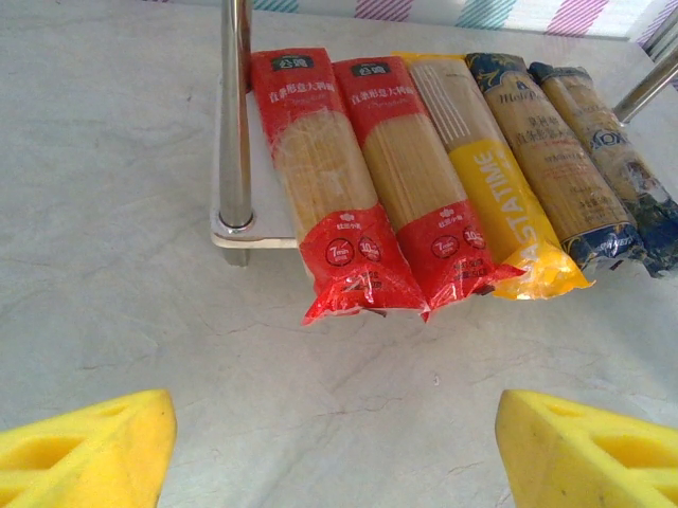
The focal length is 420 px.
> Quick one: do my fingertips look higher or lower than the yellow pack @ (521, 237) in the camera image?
lower
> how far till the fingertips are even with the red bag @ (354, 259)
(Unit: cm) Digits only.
18.0
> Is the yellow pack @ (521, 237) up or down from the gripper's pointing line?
down
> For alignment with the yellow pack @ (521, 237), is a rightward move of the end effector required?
yep
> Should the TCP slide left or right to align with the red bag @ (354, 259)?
right
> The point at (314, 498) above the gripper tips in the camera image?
nope
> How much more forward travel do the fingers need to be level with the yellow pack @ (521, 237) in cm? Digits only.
23.1
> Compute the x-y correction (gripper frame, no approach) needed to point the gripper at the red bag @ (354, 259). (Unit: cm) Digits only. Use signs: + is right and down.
[1.4, 5.2]
